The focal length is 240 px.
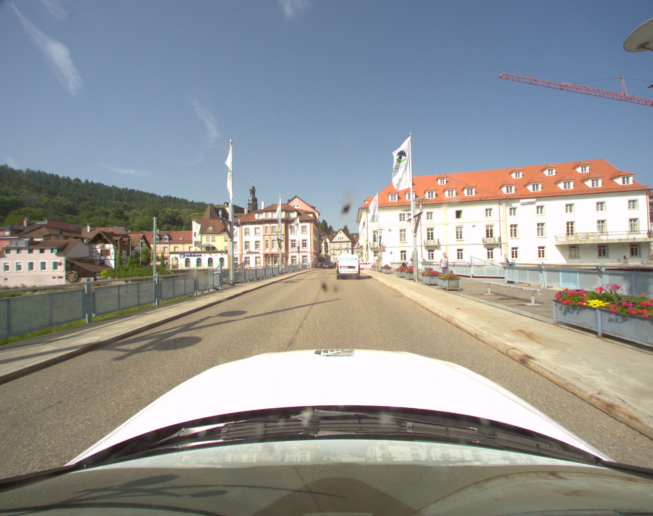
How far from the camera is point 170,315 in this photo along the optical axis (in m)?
6.61

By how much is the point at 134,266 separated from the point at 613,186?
288ft

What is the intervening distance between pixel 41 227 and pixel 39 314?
83.2 metres

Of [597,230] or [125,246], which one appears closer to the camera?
[597,230]

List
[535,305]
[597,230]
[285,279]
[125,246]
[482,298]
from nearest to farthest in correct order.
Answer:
[535,305]
[482,298]
[285,279]
[597,230]
[125,246]

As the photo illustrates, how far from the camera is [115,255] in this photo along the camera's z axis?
194 feet

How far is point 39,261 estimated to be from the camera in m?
51.6

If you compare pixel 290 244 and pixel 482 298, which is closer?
pixel 482 298

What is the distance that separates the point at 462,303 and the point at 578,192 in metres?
45.0

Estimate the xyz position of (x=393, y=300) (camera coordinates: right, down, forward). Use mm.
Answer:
(2231, 1548, 8701)

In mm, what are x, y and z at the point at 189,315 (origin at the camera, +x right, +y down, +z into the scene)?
(-4163, 1699, 7179)

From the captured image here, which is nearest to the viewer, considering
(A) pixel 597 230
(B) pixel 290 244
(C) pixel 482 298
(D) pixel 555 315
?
(D) pixel 555 315

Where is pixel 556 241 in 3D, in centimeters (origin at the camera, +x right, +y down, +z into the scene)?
(3422, -225, 3716)

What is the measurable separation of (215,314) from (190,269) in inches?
2116

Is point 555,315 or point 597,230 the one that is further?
point 597,230

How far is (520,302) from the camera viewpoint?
7.19 meters

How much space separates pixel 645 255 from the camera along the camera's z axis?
114 ft

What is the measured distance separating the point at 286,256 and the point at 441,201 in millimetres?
32246

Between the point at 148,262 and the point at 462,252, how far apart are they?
74971 mm

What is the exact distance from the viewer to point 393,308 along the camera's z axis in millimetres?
7399

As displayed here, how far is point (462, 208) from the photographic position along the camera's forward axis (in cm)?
3983

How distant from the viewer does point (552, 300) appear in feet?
16.5

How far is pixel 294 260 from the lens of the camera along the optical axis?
5370 cm
